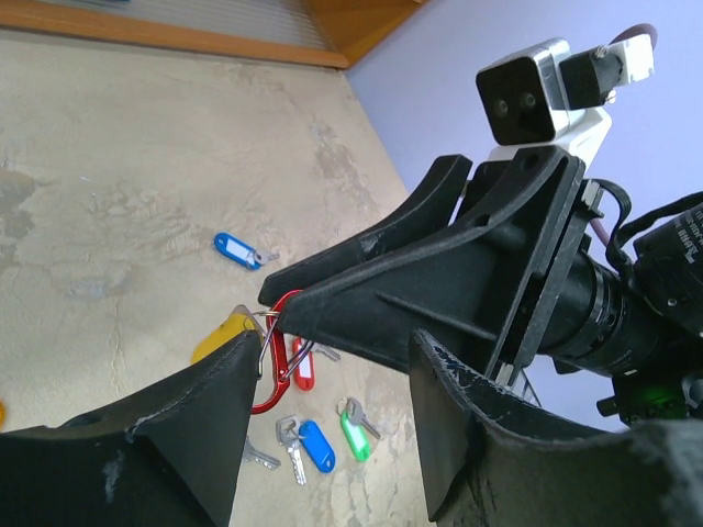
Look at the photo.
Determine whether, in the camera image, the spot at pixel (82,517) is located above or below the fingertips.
Below.
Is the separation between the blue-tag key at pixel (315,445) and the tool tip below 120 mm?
No.
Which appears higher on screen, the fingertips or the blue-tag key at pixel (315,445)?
The fingertips.
